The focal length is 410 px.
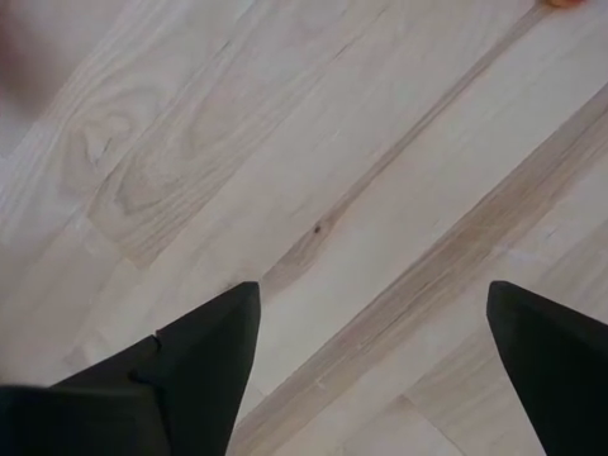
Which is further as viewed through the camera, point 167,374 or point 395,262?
point 395,262

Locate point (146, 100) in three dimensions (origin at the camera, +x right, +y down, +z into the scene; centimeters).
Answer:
(-7.8, -6.3, 21.2)

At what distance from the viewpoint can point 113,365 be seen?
6.6cm

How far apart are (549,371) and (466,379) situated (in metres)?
0.14

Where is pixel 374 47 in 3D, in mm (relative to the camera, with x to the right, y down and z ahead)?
(33, -83, 187)

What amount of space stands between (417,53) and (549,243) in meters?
0.11

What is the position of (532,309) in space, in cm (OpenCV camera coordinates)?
(4.8, 1.7, 8.2)

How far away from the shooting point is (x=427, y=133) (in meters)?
0.19

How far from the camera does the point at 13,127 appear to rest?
228mm

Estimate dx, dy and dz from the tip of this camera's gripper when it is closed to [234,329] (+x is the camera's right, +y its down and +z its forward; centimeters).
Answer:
(-3.4, 0.1, -2.0)

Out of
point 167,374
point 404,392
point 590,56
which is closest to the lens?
point 167,374

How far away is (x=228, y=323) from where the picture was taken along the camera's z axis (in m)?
0.09

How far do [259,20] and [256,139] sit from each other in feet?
0.18

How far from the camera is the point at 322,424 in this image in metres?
0.22

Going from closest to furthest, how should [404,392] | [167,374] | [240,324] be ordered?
[167,374]
[240,324]
[404,392]

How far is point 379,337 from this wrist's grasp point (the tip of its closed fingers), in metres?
0.10

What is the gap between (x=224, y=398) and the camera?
0.276 ft

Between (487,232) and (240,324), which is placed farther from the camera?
(487,232)

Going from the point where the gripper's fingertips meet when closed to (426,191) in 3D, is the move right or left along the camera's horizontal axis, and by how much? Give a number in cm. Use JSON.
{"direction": "right", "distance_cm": 3.8}

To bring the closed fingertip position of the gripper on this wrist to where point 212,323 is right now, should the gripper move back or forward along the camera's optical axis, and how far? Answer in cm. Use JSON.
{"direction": "back", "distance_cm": 2.8}

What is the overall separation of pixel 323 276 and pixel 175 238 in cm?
8.0

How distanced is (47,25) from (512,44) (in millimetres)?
225

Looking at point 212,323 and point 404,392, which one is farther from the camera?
point 404,392

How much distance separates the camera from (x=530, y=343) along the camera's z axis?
83 mm

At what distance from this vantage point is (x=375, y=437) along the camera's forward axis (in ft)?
0.70

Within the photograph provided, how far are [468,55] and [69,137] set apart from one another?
0.663 ft

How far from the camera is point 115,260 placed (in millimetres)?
227
